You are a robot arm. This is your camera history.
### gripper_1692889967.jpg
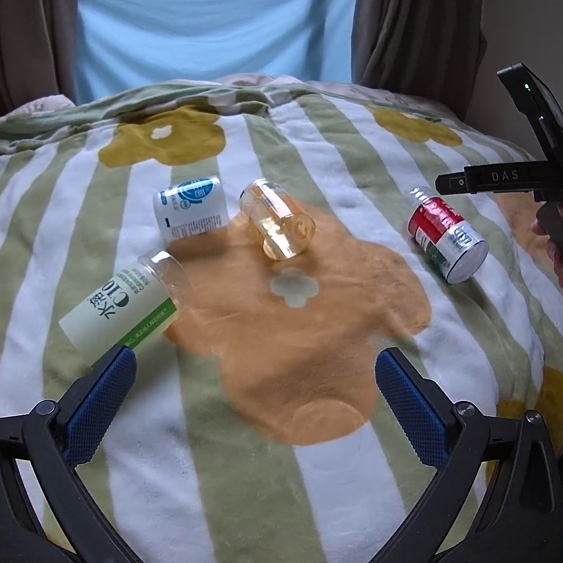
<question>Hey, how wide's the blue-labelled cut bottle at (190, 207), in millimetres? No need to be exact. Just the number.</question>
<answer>76</answer>
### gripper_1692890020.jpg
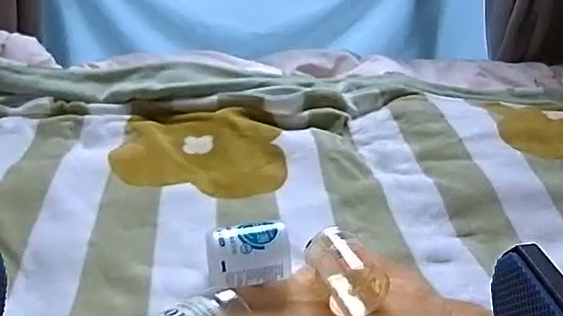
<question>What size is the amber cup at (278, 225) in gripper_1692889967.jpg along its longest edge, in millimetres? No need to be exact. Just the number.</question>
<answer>95</answer>
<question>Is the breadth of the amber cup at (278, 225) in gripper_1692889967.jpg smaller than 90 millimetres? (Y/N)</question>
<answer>Y.</answer>
